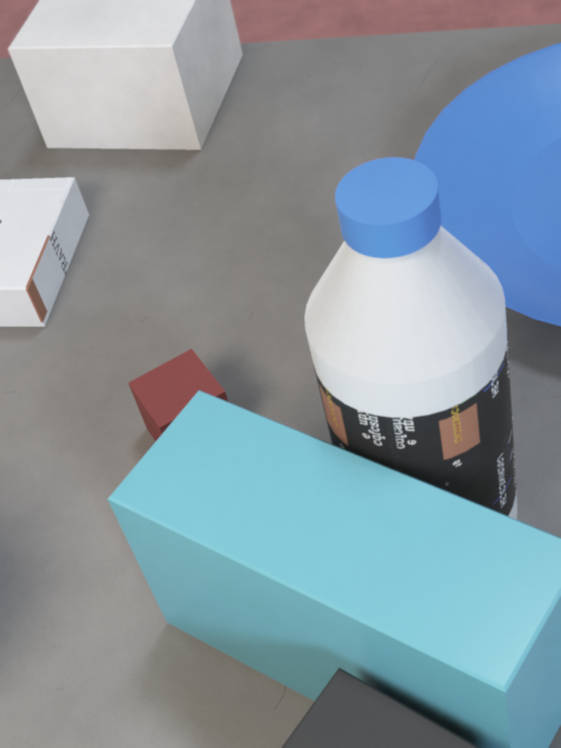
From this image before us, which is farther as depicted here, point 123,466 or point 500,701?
point 123,466

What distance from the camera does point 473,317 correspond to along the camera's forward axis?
0.369 m

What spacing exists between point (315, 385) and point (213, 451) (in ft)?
0.422

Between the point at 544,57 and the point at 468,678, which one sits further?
the point at 544,57

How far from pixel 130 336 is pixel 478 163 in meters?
0.187

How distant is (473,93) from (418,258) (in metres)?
0.275

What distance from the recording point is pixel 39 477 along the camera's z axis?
20.41 inches

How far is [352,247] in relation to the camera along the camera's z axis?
35.8 cm

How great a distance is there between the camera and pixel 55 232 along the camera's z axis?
590mm

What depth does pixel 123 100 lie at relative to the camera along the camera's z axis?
2.092 ft

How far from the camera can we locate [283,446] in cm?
40.0

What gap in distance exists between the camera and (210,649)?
448mm

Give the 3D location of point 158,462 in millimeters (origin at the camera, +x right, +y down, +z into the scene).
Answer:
(-41, 30, 405)

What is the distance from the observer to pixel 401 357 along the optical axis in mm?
366

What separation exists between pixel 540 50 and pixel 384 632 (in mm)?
374

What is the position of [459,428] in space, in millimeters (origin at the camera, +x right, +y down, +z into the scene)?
(57, 17, 388)

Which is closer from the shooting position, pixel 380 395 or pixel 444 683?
pixel 444 683
